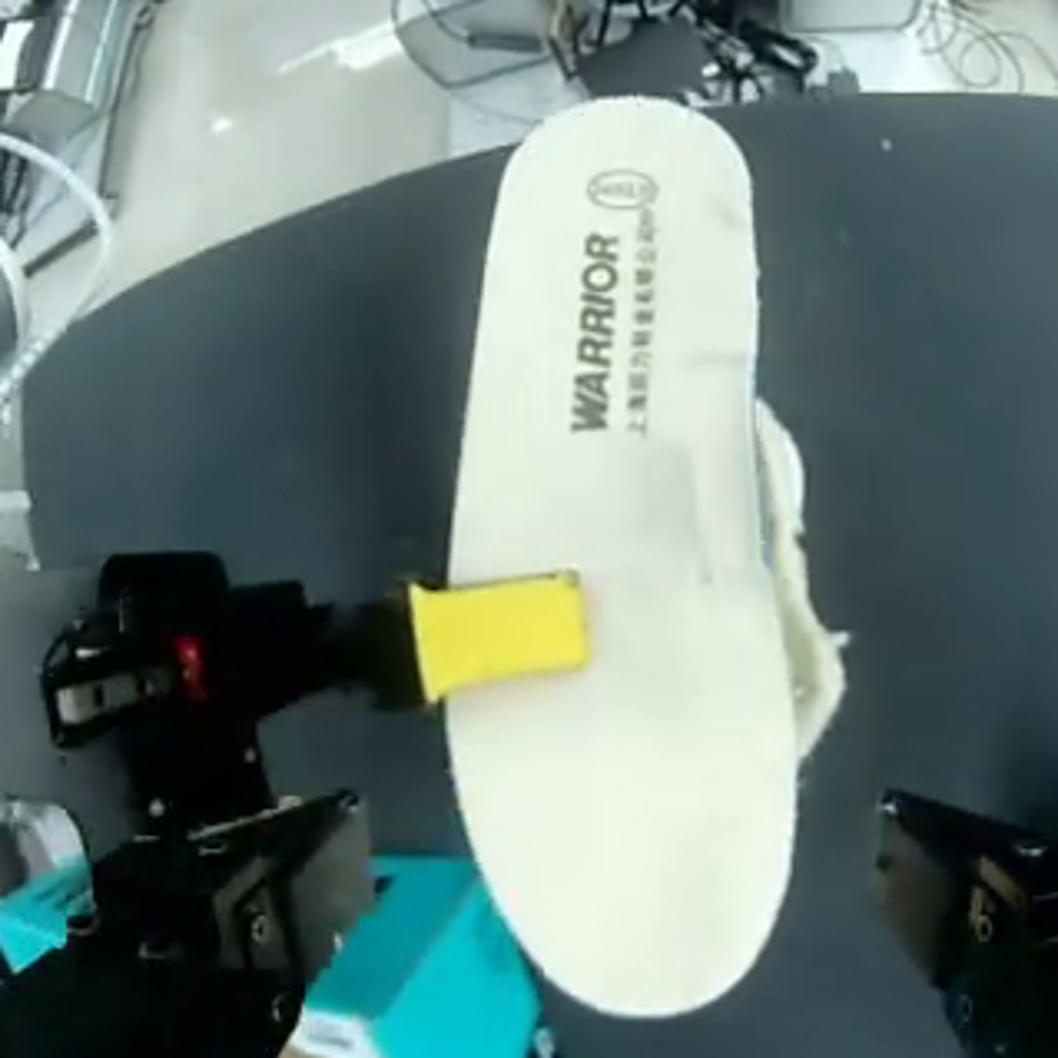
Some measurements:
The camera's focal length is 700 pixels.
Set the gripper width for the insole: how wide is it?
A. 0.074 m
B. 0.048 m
A. 0.074 m
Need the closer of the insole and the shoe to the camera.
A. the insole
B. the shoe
A. the insole
